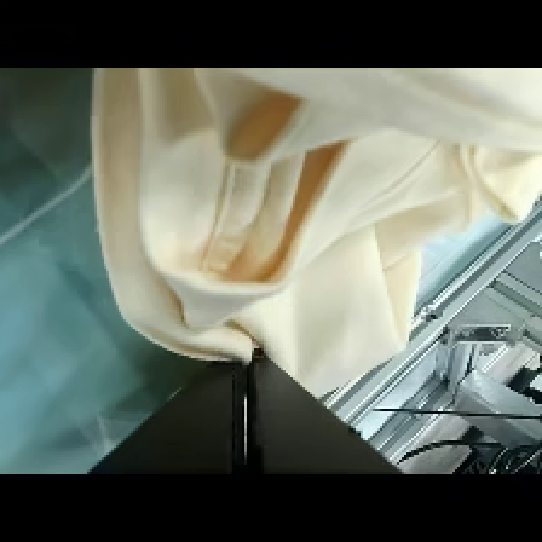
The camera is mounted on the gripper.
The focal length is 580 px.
- the surface at x=444, y=277 range from camera (m): 0.30
- depth of the surface at x=519, y=306 (m): 0.31
- camera depth of the surface at x=456, y=298 (m): 0.32
